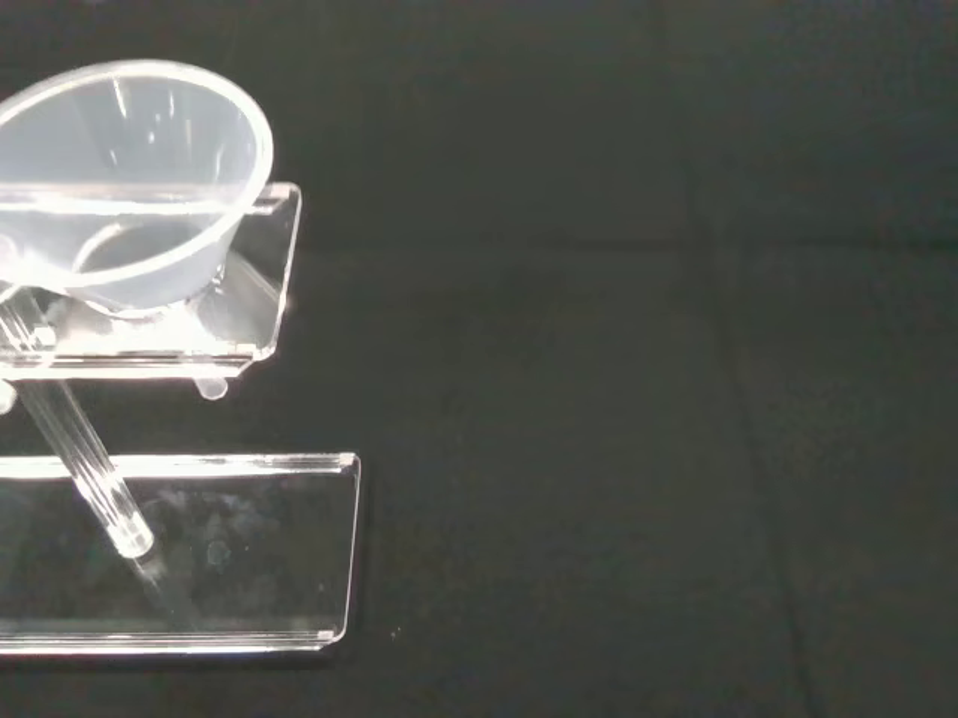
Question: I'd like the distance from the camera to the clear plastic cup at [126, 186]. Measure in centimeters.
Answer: 29.2 cm.

